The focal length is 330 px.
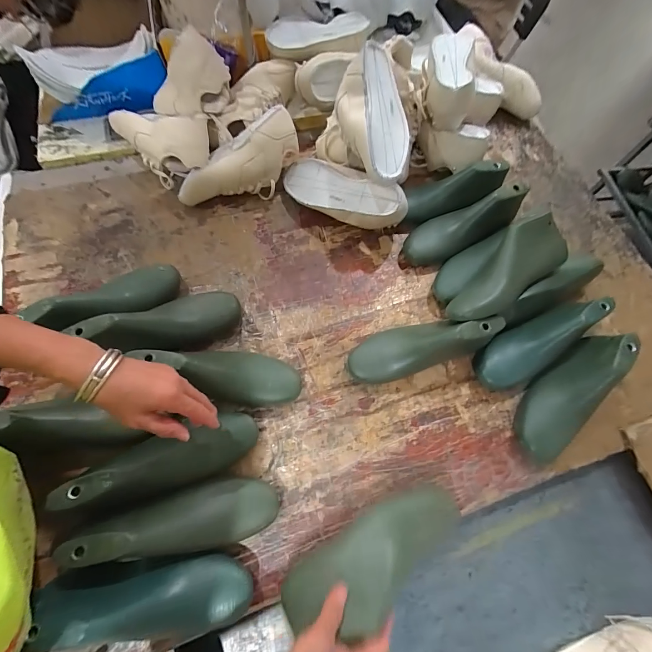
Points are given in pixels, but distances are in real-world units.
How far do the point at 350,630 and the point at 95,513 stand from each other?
0.361 metres

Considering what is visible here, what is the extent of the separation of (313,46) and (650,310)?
86.1 cm

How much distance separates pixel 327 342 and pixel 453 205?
371mm

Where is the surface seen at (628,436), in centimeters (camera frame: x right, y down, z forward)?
(49.0, 18.0, 52.7)

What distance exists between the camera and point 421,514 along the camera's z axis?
0.440 meters

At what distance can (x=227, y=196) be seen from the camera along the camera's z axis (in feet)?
2.147

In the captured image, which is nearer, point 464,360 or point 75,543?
point 75,543

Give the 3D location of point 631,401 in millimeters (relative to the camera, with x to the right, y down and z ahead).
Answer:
(519, 129, 553)

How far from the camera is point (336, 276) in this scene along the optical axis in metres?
0.620

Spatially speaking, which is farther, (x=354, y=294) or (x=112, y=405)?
(x=354, y=294)

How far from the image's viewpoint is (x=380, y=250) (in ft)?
2.121

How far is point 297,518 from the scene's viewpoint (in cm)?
46.8

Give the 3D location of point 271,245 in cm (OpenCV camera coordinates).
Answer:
(-10.6, -15.8, 63.4)

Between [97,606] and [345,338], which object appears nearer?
[97,606]

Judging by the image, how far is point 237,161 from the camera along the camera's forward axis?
0.614 m

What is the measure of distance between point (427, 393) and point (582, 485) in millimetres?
293

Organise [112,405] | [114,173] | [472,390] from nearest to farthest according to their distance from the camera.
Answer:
[112,405]
[472,390]
[114,173]

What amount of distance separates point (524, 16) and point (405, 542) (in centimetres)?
173.8

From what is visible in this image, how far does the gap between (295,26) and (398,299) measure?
60.3 cm

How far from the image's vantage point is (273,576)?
0.442 meters

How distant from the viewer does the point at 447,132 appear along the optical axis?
63.9cm

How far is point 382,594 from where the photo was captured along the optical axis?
1.167 feet

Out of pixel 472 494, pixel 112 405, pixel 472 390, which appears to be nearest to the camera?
pixel 112 405
